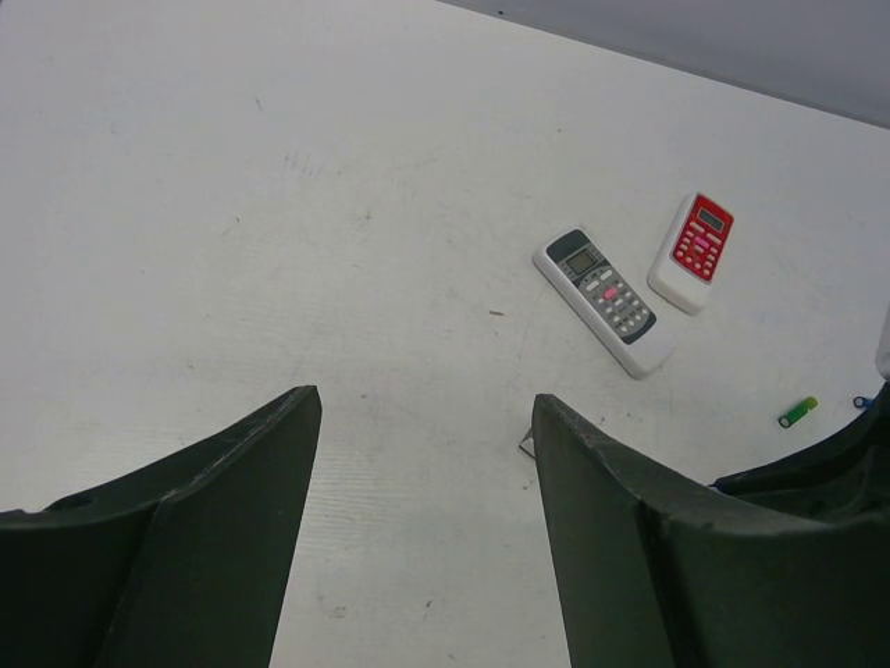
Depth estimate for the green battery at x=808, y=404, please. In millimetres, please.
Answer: I'd say 462 millimetres.
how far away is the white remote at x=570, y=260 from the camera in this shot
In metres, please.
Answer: Close to 0.440 metres.
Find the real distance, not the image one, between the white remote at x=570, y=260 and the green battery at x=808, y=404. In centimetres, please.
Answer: Somewhere around 24.1 centimetres.
